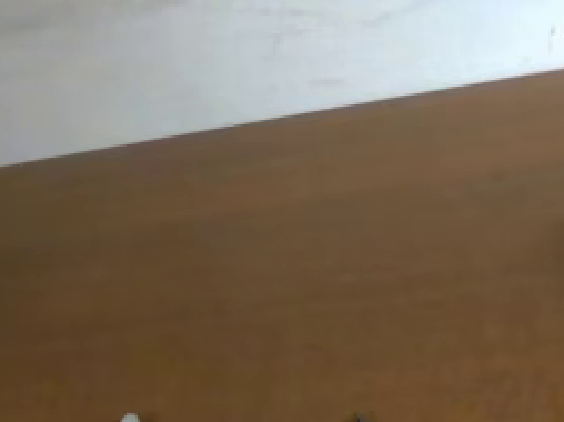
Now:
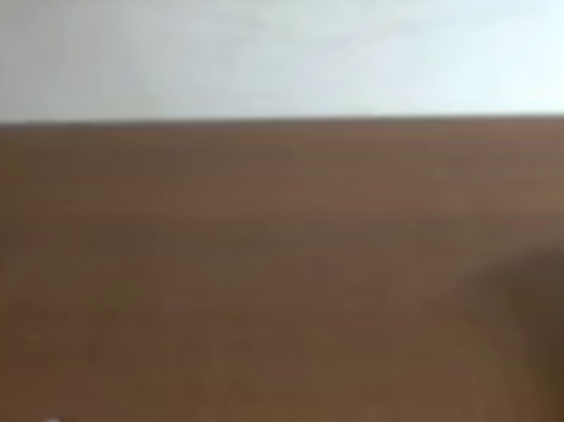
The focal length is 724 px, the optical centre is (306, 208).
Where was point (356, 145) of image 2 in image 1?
[415, 120]
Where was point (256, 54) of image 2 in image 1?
[302, 46]
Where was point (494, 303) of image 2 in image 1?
out of view
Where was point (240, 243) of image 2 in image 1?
[306, 226]
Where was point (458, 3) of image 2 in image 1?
out of view
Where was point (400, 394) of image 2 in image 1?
[490, 347]
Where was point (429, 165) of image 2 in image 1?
[494, 127]
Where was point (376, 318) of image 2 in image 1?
[455, 278]
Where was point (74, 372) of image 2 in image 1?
[149, 367]
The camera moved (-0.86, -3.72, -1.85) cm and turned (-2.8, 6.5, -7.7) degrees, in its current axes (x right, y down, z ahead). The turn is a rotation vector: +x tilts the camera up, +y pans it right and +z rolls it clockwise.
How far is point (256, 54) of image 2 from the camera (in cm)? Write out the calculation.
Same point in image 1: (302, 46)
Lens distortion: small
Without the rotation = (302, 46) rotated by (2.8, -6.5, 7.7) degrees = (244, 3)
Shift in y = 3 − 54 = -51 px
Pixels from centre = 3 − 208 = -205 px
Depth = (focal length × move down − pixels from centre × move ahead) ÷ shift = (724 × (-3.72) − (-205) × (-1.85)) ÷ (-51) = (-2693.28 − 379.25) ÷ (-51) = -3072.53 ÷ (-51) = 60.2 cm
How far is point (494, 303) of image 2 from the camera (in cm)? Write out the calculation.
Same point in image 1: out of view, so can't triangulate
Depth by eye ≈ 42.5 cm
